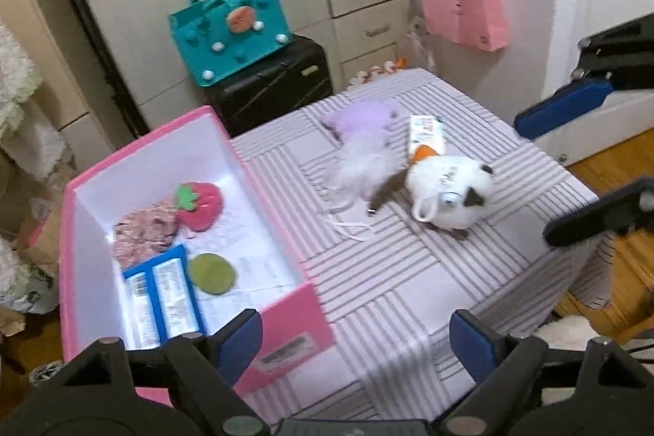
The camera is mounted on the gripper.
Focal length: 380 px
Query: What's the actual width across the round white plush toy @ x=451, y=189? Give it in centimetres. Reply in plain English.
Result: To fit around the round white plush toy @ x=451, y=189, the fingers should spread 8.1 centimetres.
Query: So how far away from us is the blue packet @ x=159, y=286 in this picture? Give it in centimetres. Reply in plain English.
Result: In this image, the depth of the blue packet @ x=159, y=286 is roughly 35.9 centimetres.
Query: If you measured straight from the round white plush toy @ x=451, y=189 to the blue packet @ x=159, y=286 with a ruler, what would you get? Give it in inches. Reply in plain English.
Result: The 3D distance between the round white plush toy @ x=451, y=189 and the blue packet @ x=159, y=286 comes to 12.1 inches.
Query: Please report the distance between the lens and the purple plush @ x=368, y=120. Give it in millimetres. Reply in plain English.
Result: The distance between the lens and the purple plush @ x=368, y=120 is 472 millimetres.
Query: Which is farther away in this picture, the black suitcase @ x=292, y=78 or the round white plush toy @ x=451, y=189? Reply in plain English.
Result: Between the black suitcase @ x=292, y=78 and the round white plush toy @ x=451, y=189, the one lying at greater depth is the black suitcase.
